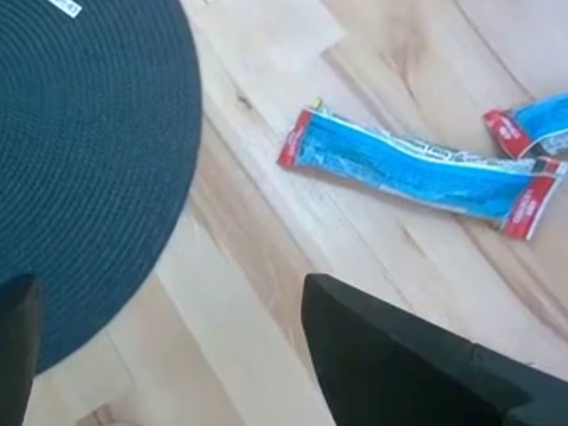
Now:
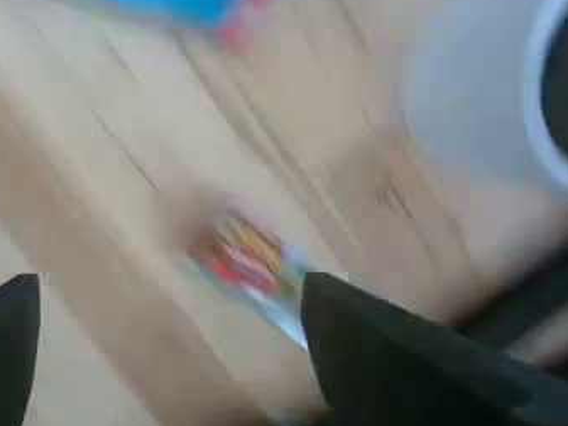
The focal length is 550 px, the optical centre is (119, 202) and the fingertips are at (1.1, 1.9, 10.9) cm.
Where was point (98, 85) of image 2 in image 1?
[391, 257]
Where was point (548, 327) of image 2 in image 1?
out of view
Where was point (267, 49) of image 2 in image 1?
[551, 237]
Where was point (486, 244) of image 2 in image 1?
out of view
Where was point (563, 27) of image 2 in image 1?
out of view
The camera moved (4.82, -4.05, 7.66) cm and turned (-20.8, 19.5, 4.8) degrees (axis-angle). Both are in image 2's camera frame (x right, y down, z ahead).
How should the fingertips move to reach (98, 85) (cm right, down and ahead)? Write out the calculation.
Same point in image 1: (391, 257)
Lens distortion: small
Corrected for the turn = (391, 257) rotated by (20.8, -19.5, -4.8) degrees = (184, 42)
Parallax in x = 184 − 98 = 86 px
Pixels from centre = 184 − 119 = 65 px
Depth = (focal length × move right − pixels from centre × move ahead) / parallax = (550 × 4.82 − 65 × 7.66) / 86 = (2651 − 497.9) / 86 = 2153.1 / 86 = 25.0 cm
Right of the camera = (x − centre x) × depth / focal length = (98 − 119) × 25.0 / 550 = -1.0 cm
Down from the camera = (y − centre y) × depth / focal length = (85 − 202) × 25.0 / 550 = -5.3 cm
Offset = (right, down, depth) − fingertips = (-1.0, -5.3, 25.0) − (1.1, 1.9, 10.9) = (-2.1, -7.2, 14.1) cm
Between the fingers? no
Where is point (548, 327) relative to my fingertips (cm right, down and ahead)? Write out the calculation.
Same point in image 1: out of view, so can't triangulate
Estimated depth ≈ 27.5 cm
Right of the camera ≈ 21.8 cm
Down from the camera ≈ 6.3 cm
Offset = (right, down, depth) − fingertips = (21.8, 6.3, 27.5) − (1.1, 1.9, 10.9) = (20.7, 4.4, 16.6) cm
Between the fingers? no
